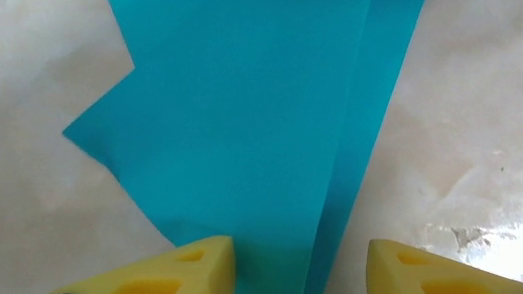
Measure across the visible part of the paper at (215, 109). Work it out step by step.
Physical size ~ 9.0 cm
Endpoints: (87, 109), (385, 109)
Size in pixels = 385 - 87 = 298 px
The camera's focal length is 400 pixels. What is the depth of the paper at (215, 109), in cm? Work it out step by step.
Distance = focal length * physical size / size in pixels = 400 * 9.0 / 298 = 12.1 cm
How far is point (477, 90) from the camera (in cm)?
12.1
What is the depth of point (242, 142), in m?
0.115
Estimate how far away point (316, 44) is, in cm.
11.5
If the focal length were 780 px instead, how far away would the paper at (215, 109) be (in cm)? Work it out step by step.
Distance = focal length * physical size / size in pixels = 780 * 9.0 / 298 = 23.6 cm
